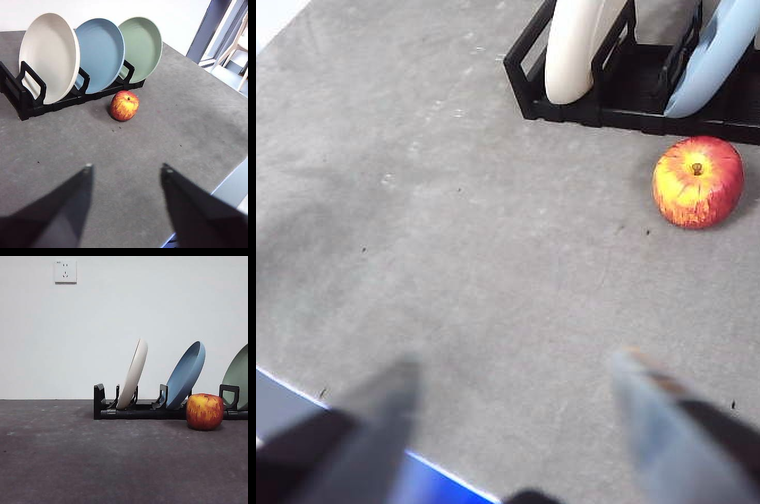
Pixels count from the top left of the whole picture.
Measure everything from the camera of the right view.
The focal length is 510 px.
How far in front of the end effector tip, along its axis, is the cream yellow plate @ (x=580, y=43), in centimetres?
37.4 cm.
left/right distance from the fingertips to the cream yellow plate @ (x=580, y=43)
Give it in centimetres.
5.2 cm right.
